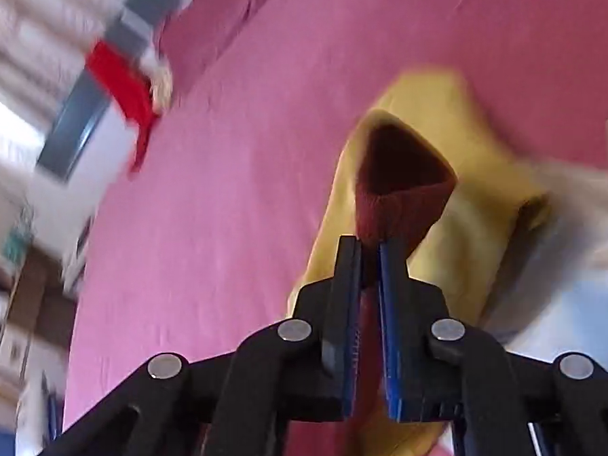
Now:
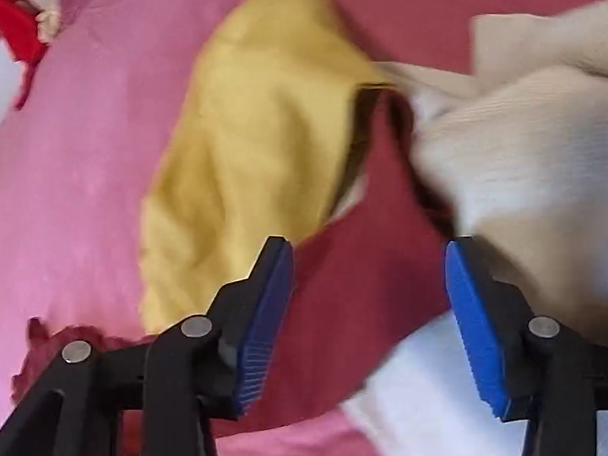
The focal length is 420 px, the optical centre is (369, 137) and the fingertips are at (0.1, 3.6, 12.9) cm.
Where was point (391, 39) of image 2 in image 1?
[534, 135]
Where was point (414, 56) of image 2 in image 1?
[557, 153]
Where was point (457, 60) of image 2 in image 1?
[600, 156]
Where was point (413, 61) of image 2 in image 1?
[557, 157]
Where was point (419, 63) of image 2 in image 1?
[563, 159]
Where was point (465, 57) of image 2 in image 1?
out of view
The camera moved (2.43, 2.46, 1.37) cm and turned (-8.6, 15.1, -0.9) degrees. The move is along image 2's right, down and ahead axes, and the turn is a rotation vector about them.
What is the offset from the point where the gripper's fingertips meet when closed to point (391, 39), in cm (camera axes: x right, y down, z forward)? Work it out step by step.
Same point in image 1: (534, 135)
Lens distortion: small
Without the rotation = (534, 135) rotated by (8.6, -15.1, 0.9) degrees = (417, 75)
Parallax in y = 75 - 39 = 36 px
Pixels from centre = 75 - 137 = -62 px
Depth = (focal length * move down - pixels from centre * move ahead) / parallax = (420 * 2.46 - (-62) * 1.37) / 36 = (1033.2 - (-84.94)) / 36 = 1118.14 / 36 = 31.1 cm
Right of the camera = (x - centre x) * depth / focal length = (391 - 369) * 31.1 / 420 = 1.6 cm
Down from the camera = (y - centre y) * depth / focal length = (39 - 137) * 31.1 / 420 = -7.3 cm
Offset = (right, down, depth) - fingertips = (1.6, -7.3, 31.1) - (0.1, 3.6, 12.9) = (1.5, -10.9, 18.2) cm
Between the fingers? no
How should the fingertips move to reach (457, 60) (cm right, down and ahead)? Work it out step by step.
Same point in image 1: (600, 156)
Lens distortion: too large to triangulate
Depth: about 26.5 cm
Right of the camera: about 5.7 cm
Down from the camera: about -5.0 cm
Offset = (right, down, depth) - fingertips = (5.7, -5.0, 26.5) - (0.1, 3.6, 12.9) = (5.6, -8.6, 13.6) cm
Between the fingers? no
